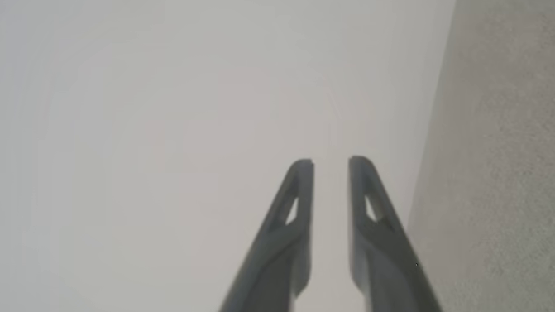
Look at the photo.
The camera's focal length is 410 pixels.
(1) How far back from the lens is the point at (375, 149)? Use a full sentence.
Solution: Relative to the camera, the point at (375, 149) sits at a depth of 67.2 centimeters.
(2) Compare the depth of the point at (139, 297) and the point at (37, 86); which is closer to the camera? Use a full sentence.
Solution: Looking at the point at (139, 297) and the point at (37, 86), the camera sits closer to the point at (37, 86).
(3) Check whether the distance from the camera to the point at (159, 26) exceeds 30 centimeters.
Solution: yes
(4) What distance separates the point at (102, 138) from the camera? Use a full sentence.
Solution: Relative to the camera, the point at (102, 138) sits at a depth of 61.7 centimeters.
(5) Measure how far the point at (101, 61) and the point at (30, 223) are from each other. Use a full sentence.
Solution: distance from the point at (101, 61) to the point at (30, 223) is roughly 34.5 centimeters
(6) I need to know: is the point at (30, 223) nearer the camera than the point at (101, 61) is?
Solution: no
